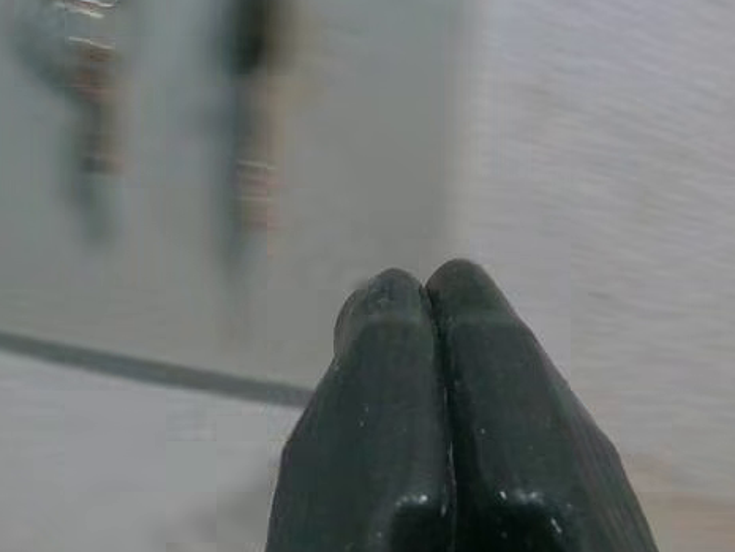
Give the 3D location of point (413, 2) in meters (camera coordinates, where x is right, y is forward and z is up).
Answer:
(0.013, 0.182, 0.079)

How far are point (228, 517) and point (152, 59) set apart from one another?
17.8 cm

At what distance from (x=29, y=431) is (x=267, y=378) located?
121mm

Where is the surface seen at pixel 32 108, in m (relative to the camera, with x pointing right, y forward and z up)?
(-0.115, 0.217, 0.058)

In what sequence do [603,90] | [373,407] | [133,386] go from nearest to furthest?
[373,407] < [603,90] < [133,386]

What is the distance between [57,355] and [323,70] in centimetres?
15.9

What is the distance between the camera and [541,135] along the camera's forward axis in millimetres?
189

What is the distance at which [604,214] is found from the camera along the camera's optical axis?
0.193 metres

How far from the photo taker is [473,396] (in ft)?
0.223

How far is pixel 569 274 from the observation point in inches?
7.92

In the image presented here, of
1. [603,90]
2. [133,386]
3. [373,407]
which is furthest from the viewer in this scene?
[133,386]

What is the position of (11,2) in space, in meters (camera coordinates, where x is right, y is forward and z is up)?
(-0.117, 0.207, 0.090)

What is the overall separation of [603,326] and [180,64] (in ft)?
0.515

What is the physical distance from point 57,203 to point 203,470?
11.7 cm

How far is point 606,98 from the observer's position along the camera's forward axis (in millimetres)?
183

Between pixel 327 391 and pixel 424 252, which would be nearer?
pixel 327 391

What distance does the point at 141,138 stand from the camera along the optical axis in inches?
8.32

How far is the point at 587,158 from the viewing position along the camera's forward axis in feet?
0.621

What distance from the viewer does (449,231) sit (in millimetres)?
202

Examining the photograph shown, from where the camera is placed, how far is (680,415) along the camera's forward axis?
207 mm

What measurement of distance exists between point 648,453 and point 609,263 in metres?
0.067

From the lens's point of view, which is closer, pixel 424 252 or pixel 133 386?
pixel 424 252
